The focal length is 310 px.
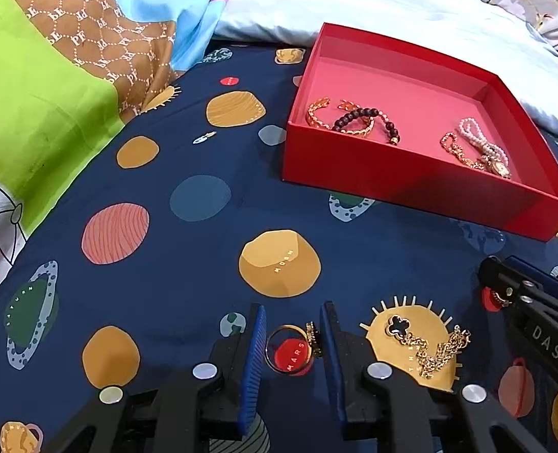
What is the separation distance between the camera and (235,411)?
0.06 metres

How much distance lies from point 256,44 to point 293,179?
0.27 metres

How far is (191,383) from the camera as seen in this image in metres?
0.07

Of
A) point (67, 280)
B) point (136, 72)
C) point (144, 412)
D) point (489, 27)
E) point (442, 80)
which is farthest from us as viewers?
point (489, 27)

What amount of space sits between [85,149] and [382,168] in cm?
23.2

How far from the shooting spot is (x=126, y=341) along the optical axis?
144 mm

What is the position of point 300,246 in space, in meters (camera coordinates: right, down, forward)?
(0.013, 0.012, 0.188)

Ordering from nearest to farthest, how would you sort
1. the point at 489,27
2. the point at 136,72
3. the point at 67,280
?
the point at 67,280
the point at 136,72
the point at 489,27

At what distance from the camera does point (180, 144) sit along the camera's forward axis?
23.8cm

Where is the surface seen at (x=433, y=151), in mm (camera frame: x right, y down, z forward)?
(141, -69, 257)

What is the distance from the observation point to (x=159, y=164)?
0.737 feet

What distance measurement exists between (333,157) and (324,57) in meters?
0.23

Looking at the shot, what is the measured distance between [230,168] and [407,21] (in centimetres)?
45.5

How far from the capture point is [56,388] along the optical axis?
0.12 m

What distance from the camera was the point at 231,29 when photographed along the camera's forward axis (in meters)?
0.35

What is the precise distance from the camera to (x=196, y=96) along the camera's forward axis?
0.934 ft

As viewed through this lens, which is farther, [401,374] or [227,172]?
[227,172]

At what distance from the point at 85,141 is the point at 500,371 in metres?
0.35

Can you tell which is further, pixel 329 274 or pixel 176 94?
pixel 176 94

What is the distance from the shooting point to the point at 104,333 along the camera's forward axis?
0.475 feet

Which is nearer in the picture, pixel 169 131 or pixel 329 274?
pixel 329 274

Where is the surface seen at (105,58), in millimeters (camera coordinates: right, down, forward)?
(-172, -165, 242)

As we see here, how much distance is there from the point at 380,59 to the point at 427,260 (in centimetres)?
27.6
